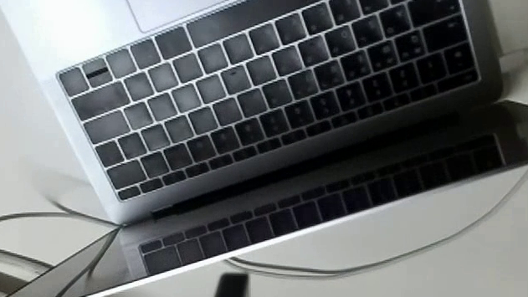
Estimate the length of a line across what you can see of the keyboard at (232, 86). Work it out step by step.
True size ≈ 27.6 cm
Opposite edges: (90, 141), (458, 1)
Apparent size = √((458 − 90)² + (141 − 1)²) = 394 px
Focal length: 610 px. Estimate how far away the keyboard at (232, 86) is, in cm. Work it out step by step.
Distance = focal length × true size ÷ apparent size = 610 × 27.6 ÷ 394 = 42.7 cm
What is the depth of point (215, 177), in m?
0.46
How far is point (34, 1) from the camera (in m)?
0.42
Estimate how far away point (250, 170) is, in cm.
45.2
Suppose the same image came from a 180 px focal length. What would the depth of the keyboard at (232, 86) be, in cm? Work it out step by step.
Distance = focal length × true size ÷ apparent size = 180 × 27.6 ÷ 394 = 12.6 cm
